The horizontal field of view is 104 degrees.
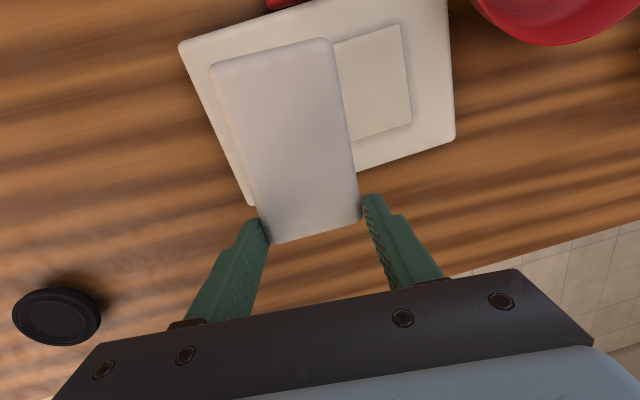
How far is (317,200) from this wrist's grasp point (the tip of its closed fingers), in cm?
1.7

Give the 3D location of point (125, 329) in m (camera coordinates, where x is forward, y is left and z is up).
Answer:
(0.379, 0.292, -0.194)

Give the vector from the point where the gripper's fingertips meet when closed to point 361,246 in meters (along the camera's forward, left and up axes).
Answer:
(0.231, -0.066, -0.058)

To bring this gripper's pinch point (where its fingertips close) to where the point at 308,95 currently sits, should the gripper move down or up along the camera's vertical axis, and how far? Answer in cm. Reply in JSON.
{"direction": "up", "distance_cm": 6.2}

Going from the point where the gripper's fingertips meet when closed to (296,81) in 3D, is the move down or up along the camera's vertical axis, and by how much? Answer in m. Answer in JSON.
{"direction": "up", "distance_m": 0.067}

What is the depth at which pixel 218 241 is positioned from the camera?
1.137ft

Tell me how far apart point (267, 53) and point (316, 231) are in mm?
94

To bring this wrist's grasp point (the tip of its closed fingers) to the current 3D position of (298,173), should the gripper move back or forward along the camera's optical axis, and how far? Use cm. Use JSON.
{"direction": "back", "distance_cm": 1.9}

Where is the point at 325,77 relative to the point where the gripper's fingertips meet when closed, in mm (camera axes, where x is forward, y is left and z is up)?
(-34, -6, 69)

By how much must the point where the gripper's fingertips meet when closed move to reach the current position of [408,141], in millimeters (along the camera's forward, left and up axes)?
(148, -108, 82)

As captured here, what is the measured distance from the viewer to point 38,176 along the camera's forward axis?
0.285m

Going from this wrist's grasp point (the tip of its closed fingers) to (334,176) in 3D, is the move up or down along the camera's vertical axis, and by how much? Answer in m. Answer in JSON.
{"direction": "up", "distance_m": 0.025}

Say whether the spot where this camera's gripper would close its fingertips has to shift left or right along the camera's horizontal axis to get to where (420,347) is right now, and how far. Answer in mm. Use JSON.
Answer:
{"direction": "right", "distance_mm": 23}

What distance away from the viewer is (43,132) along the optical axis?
0.270 metres

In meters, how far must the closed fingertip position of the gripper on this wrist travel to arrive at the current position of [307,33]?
0.197

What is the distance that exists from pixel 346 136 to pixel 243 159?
0.177ft

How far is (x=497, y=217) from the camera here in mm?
399

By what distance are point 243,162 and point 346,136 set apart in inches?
2.14

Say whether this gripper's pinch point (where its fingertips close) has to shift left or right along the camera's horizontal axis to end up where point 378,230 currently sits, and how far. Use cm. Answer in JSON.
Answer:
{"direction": "right", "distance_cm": 2.9}

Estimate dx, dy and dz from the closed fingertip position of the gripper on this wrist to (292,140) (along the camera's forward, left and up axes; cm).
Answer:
(-2.6, 1.0, 4.2)
